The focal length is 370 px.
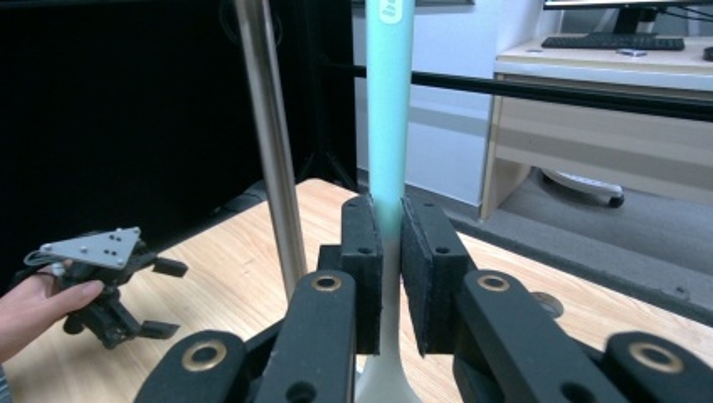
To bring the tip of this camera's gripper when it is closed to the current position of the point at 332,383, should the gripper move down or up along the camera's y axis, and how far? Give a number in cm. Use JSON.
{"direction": "down", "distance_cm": 1.8}

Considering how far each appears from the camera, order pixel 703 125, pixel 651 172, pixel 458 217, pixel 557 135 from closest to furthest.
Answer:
1. pixel 703 125
2. pixel 651 172
3. pixel 557 135
4. pixel 458 217

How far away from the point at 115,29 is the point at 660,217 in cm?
225.0

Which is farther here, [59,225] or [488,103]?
[488,103]

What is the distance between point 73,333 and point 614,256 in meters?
1.684

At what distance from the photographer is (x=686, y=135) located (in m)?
1.121

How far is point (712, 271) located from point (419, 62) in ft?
4.438

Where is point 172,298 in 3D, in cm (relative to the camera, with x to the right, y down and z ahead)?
(-27.5, 14.6, 54.5)

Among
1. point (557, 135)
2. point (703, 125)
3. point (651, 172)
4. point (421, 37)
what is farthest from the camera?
point (421, 37)

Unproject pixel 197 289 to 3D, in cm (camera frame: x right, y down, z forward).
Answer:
(-24.3, 13.6, 55.9)

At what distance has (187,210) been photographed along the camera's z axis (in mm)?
1463

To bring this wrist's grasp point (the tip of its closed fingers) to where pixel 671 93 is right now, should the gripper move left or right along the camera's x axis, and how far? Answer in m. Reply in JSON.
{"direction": "right", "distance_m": 0.891}

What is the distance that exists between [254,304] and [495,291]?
506 mm

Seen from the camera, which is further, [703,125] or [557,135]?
[557,135]

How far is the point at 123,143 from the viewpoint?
3.964 ft

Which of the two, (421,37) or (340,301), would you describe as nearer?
(340,301)

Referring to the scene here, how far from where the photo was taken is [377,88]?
88mm

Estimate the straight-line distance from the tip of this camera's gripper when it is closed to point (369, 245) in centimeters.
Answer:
3.5

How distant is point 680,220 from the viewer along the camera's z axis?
160.6 cm

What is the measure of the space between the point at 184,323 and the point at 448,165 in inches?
55.98

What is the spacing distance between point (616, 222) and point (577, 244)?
290 millimetres

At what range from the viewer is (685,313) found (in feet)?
3.840

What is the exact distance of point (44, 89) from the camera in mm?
1007

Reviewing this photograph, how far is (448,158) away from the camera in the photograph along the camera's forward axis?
169.3cm

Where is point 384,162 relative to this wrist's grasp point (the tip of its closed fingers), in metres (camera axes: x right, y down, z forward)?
(-0.002, -0.017, -0.018)

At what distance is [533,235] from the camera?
1.573 metres

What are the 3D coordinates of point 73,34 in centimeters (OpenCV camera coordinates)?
(-79.4, -46.9, 101.9)
